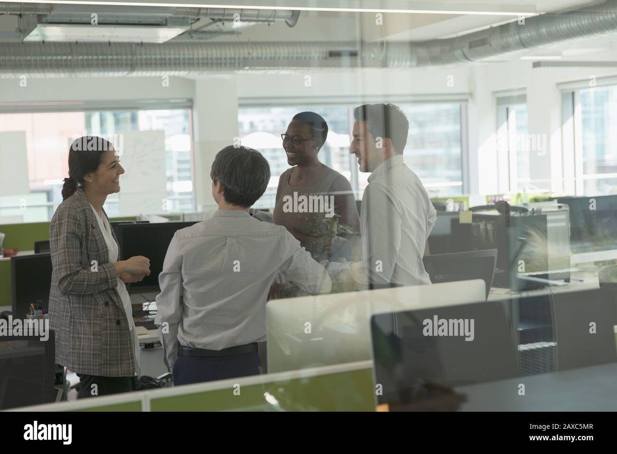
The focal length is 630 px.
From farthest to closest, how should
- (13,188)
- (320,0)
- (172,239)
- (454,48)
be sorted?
(13,188)
(454,48)
(320,0)
(172,239)

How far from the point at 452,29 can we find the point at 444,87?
6.75 ft

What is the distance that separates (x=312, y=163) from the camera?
2.75 metres

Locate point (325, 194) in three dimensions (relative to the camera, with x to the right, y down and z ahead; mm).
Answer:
(75, -145, 2816)

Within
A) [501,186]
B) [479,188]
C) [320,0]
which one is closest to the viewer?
[320,0]

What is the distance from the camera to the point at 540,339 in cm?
222

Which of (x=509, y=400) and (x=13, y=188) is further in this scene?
(x=13, y=188)

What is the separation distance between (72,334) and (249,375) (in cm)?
54

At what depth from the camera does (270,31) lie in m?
7.53

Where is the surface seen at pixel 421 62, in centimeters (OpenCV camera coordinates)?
(120, -174, 670)

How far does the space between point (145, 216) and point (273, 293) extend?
376 centimetres

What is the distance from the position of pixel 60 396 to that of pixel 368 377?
1.73 metres

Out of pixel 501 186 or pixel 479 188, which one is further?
pixel 479 188

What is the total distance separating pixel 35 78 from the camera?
7.37 metres

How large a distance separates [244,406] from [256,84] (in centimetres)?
734

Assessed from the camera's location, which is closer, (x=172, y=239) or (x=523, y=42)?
(x=172, y=239)

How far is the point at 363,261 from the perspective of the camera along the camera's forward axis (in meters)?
2.97

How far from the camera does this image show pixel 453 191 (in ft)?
27.9

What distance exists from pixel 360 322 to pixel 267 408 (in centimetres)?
29

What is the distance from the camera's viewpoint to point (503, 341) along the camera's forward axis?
54.1 inches

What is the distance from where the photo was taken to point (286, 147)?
8.94ft

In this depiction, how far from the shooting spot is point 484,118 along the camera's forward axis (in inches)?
186

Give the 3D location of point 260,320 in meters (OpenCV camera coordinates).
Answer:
(-0.14, 0.27, 1.82)
